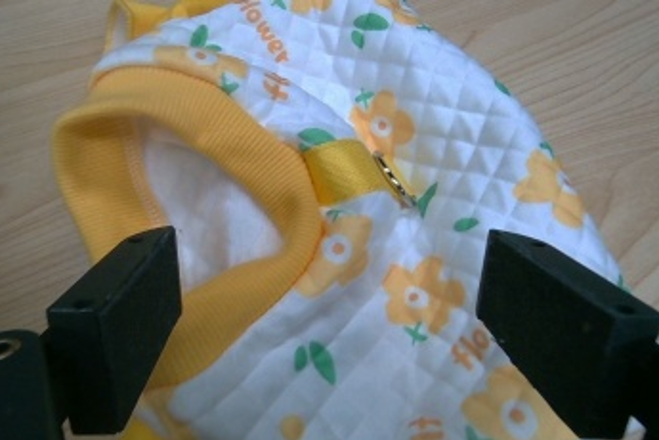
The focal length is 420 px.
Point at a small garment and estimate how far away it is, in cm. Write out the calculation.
Position in the image: (289, 127)
Edge pixels: (81, 229), (595, 229)
Span in pixels = 595 − 81 = 514 px
Real span ≈ 15.9 cm
Distance = focal length × real span / span in pixels = 420 × 15.9 / 514 = 13.0 cm
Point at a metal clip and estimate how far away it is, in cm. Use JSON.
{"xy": [409, 201], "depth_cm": 15.6}
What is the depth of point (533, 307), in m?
0.078
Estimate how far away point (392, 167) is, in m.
0.163
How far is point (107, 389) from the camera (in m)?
0.065
